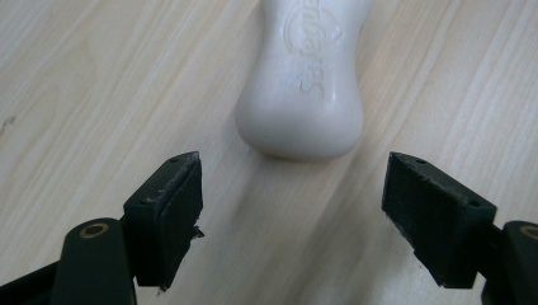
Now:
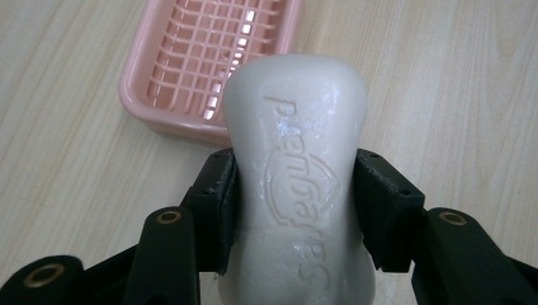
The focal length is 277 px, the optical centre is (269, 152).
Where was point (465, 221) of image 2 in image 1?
on the gripper
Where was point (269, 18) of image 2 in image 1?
out of view
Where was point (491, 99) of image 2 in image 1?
out of view
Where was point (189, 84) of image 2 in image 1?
out of view
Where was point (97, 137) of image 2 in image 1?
out of view
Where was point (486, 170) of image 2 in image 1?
out of view
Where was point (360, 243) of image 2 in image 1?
on the gripper
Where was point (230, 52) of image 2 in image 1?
out of view
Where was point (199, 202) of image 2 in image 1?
on the gripper
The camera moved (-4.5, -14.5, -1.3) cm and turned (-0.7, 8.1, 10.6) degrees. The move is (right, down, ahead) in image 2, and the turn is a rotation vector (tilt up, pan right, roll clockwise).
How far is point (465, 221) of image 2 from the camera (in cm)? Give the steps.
Match in image 1: it moves with the camera, so can't triangulate
Depth by eye ≈ 6.5 cm
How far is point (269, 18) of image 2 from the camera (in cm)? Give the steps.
Match in image 1: out of view, so can't triangulate
Depth by eye ≈ 16.5 cm
